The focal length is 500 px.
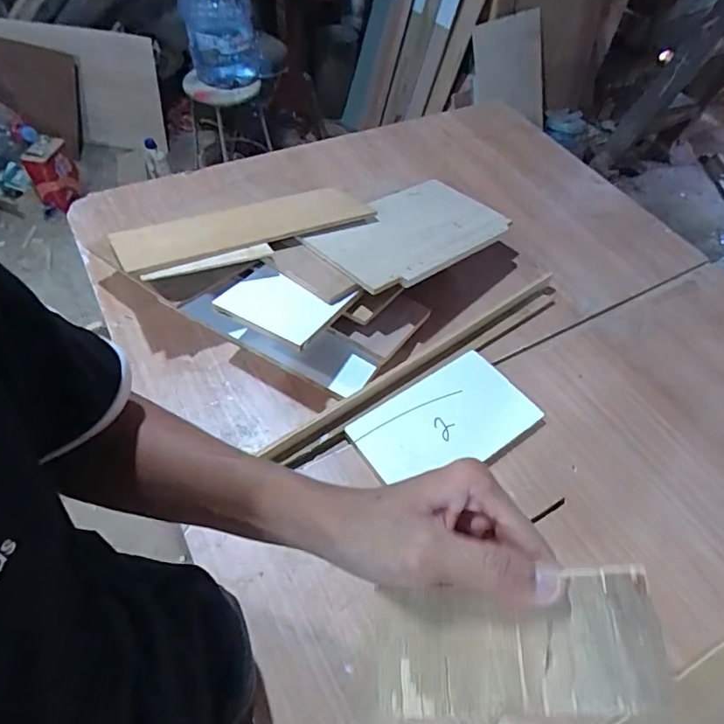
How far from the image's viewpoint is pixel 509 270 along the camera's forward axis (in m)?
1.032

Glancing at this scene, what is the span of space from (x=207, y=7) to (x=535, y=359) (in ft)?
4.920

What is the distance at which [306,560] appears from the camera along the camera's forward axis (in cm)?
69.4

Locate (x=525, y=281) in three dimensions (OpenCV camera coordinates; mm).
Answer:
(338, -167, 1025)

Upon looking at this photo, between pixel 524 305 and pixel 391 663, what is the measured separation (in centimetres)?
65.6

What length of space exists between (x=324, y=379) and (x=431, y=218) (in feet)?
1.297

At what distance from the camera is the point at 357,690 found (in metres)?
0.610

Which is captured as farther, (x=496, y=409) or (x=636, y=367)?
(x=636, y=367)

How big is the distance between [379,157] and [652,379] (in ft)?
2.710

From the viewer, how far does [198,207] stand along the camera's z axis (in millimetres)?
1030

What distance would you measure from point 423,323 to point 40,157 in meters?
1.757

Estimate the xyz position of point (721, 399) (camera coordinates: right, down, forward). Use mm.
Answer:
(658, 68, 890)

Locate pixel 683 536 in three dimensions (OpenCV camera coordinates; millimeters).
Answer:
(486, 263, 740)

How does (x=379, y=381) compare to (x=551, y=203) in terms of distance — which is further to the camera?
(x=551, y=203)

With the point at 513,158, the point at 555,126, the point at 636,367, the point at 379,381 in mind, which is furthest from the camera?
the point at 555,126

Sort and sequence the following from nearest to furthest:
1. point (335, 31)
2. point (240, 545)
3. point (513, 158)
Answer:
1. point (240, 545)
2. point (513, 158)
3. point (335, 31)

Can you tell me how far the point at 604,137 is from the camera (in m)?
2.448

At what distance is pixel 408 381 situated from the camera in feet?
2.784

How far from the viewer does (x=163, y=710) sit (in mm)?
393

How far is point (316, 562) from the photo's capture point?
69.6cm

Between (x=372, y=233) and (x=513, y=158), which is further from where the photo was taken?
(x=513, y=158)

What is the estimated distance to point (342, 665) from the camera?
2.053ft

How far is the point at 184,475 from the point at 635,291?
1.015 meters
